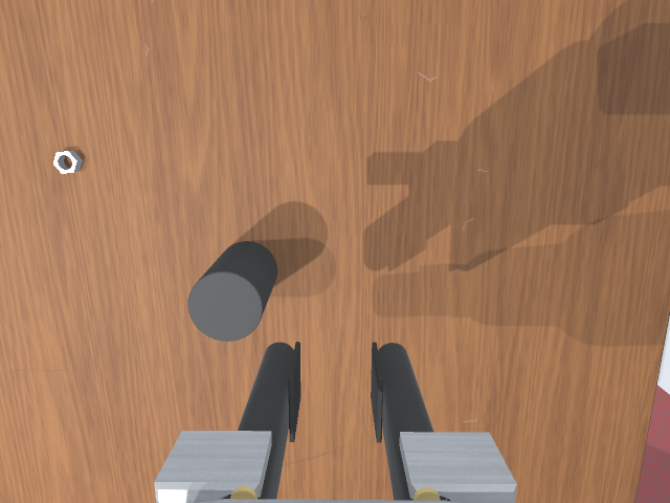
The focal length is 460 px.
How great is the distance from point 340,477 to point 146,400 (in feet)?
0.382

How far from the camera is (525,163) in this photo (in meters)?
0.218

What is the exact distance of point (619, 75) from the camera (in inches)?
8.17

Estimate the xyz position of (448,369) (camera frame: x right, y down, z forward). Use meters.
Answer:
(0.060, 0.062, 0.245)

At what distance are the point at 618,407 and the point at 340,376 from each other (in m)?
0.152

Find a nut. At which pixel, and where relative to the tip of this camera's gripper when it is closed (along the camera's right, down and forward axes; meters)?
(62, 166), offset (-0.127, -0.082, 0.050)

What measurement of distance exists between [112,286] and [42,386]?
72 millimetres

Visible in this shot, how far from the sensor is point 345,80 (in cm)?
20.8

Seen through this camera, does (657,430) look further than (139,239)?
Yes

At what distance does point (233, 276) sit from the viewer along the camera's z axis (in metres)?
0.179

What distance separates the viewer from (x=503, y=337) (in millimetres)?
241

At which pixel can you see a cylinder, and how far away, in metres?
[233, 291], 0.181 metres

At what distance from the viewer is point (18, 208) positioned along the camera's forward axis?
22.3 cm

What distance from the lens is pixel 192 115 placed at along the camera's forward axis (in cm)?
21.2

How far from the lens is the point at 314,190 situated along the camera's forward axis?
221mm

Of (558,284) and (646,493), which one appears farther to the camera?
(646,493)

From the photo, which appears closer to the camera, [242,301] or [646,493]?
[242,301]

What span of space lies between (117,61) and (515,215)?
0.645 ft

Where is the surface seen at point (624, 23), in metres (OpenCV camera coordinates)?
(0.126, -0.099, 0.202)
